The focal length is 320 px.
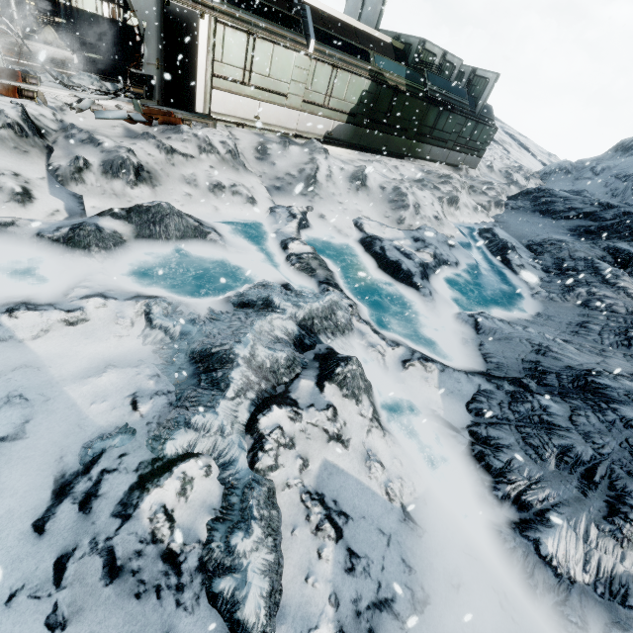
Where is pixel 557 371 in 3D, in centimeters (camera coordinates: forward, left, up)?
(588, -448, -102)

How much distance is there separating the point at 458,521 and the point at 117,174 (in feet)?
29.7

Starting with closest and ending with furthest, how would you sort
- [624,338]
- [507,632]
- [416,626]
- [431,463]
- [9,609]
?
[9,609]
[416,626]
[507,632]
[431,463]
[624,338]

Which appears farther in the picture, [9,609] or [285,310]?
[285,310]

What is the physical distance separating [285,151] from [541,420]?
35.8 feet

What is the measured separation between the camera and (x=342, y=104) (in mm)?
13758

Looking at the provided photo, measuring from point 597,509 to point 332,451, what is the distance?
352 centimetres

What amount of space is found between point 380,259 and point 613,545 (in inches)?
266

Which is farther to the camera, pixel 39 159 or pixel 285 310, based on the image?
pixel 39 159

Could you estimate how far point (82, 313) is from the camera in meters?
4.48

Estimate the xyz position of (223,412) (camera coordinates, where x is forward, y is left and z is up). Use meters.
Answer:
(3.65, 1.08, -1.11)

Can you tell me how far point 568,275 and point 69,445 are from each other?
14.4 m

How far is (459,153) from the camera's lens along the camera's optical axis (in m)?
19.7

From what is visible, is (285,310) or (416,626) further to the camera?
(285,310)

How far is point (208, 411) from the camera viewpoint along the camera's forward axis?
11.9 feet

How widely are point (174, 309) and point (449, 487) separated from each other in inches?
194

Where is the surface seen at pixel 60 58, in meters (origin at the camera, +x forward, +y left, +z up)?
(12.94, 10.45, 10.53)

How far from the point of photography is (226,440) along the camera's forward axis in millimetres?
3467

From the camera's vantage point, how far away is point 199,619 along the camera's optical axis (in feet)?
8.11

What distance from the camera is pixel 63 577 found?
8.02 ft

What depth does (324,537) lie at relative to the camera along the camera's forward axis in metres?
3.10

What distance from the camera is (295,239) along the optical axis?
778cm

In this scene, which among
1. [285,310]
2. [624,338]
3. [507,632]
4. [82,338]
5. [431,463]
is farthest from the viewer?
[624,338]
